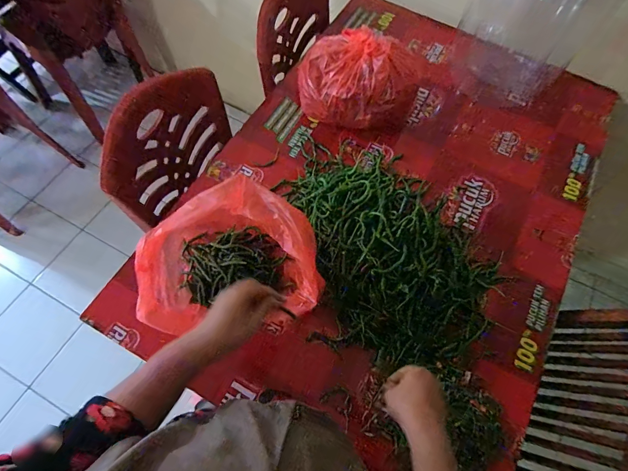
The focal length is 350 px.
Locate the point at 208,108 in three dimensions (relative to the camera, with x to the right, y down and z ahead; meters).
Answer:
(-0.276, -0.324, 0.933)

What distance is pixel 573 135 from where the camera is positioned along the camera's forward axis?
0.95m

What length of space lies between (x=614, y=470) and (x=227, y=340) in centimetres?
62.5

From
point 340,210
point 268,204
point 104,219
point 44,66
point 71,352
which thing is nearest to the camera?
point 268,204

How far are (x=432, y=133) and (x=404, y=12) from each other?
0.47m

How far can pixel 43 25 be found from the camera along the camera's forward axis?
1.52 metres

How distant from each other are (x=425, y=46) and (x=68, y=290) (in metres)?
1.69

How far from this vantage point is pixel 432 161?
2.929 ft

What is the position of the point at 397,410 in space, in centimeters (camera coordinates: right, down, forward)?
(10.6, 22.6, 43.2)

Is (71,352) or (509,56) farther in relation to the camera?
(71,352)

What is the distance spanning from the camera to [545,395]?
0.68m

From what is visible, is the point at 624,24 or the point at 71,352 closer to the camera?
the point at 624,24

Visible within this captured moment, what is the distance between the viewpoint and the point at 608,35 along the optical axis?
1137 mm

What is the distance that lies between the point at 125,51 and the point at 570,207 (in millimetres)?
2022

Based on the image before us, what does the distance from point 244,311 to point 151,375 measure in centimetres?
13.6

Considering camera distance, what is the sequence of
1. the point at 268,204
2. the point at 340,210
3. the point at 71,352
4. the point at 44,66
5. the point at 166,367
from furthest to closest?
the point at 44,66
the point at 71,352
the point at 340,210
the point at 268,204
the point at 166,367

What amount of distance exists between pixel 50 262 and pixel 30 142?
2.002ft

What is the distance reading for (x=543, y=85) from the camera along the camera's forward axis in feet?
3.36

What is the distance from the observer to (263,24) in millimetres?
952

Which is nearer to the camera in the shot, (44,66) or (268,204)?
(268,204)

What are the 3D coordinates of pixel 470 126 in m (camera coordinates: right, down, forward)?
(0.409, -0.280, 0.957)

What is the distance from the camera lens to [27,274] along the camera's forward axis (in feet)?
4.73

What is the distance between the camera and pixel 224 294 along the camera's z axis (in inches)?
17.88
